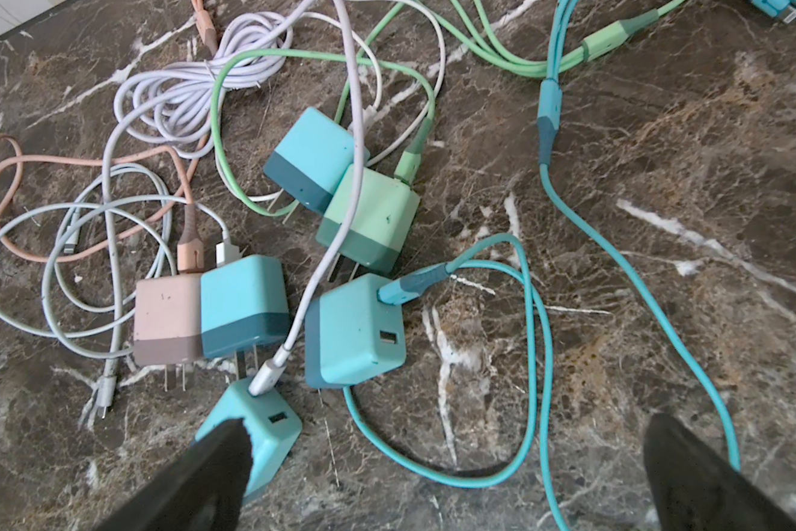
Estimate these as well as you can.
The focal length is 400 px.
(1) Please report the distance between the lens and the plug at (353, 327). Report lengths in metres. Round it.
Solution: About 0.19 metres.
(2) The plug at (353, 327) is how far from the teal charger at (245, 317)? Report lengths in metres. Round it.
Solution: Close to 0.07 metres.
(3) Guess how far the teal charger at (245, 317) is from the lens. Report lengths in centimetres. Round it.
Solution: Its depth is about 22 centimetres.
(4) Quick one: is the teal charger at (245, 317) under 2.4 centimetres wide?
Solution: No.
